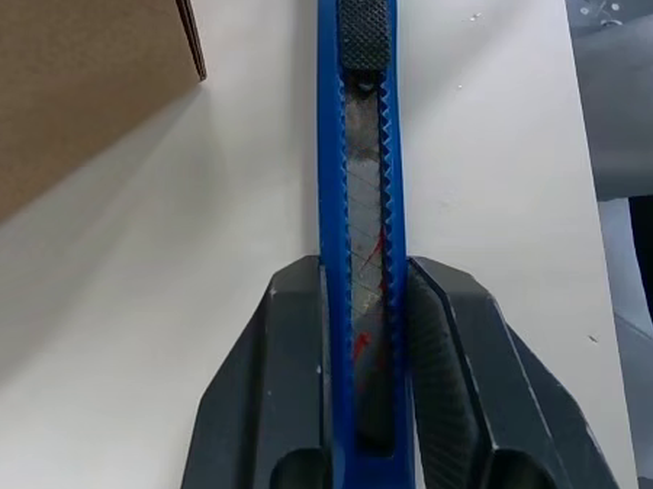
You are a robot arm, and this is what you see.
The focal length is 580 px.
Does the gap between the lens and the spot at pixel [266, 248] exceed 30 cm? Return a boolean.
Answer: false
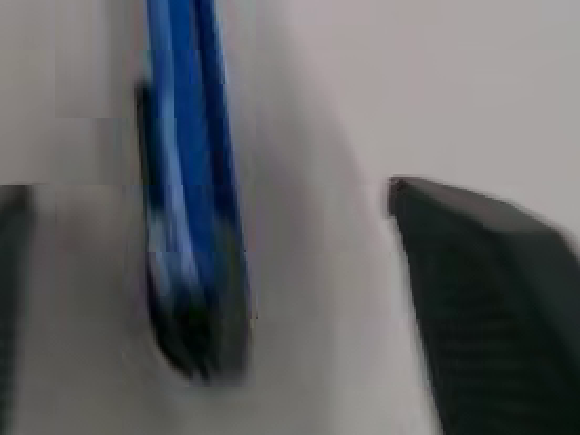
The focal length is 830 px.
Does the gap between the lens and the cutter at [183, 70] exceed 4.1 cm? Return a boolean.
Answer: true
